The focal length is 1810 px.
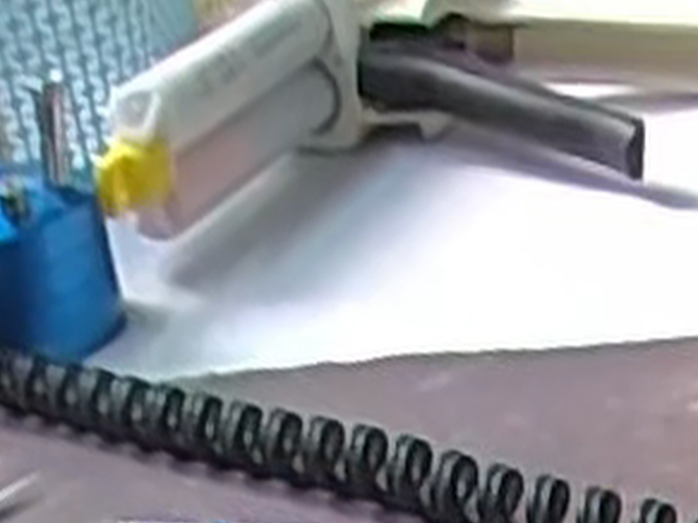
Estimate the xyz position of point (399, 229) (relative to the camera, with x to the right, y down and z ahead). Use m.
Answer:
(0.016, -0.010, 0.560)

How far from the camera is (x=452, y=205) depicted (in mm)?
544

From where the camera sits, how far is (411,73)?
1.771ft

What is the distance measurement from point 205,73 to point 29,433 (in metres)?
0.122

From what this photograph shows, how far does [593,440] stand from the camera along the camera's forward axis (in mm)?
363

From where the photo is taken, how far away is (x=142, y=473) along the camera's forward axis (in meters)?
0.382

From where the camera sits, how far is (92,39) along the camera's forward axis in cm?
52.8

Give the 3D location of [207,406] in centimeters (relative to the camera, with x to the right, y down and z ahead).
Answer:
(-2.9, 3.0, 37.5)

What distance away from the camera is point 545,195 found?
20.32 inches

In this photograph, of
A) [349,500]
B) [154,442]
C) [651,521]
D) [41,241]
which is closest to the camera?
[651,521]

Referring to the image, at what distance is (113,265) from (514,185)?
12.4 cm

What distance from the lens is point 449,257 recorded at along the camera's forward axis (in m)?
0.554

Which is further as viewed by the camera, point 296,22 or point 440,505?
point 296,22

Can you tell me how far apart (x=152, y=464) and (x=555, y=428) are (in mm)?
85

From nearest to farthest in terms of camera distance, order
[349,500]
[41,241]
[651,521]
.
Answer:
[651,521]
[349,500]
[41,241]

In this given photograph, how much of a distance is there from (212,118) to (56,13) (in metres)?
0.062

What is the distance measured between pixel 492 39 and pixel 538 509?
0.285 metres

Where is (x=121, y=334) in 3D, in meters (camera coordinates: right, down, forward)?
(-0.058, 0.019, 0.466)

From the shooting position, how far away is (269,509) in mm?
357

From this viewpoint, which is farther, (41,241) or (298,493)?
(41,241)

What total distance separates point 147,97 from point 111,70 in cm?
6.1

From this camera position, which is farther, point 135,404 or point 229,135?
point 229,135

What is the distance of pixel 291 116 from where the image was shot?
562mm
